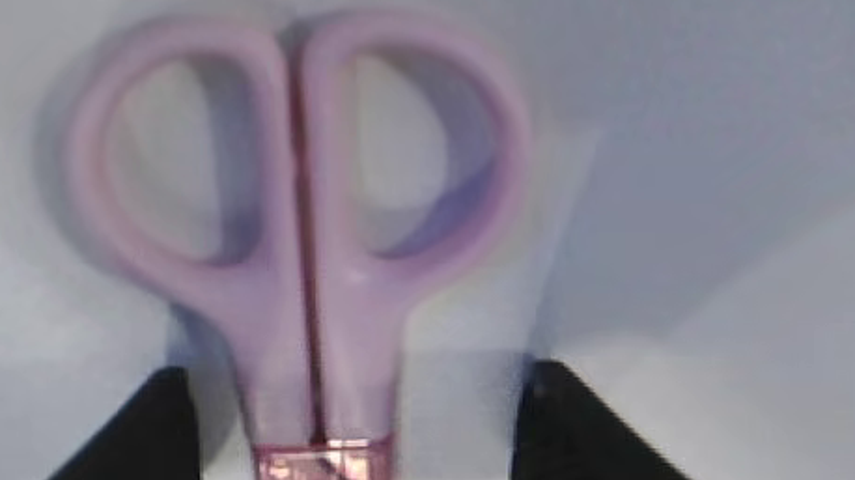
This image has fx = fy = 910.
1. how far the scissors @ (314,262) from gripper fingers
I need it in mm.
approx 22 mm
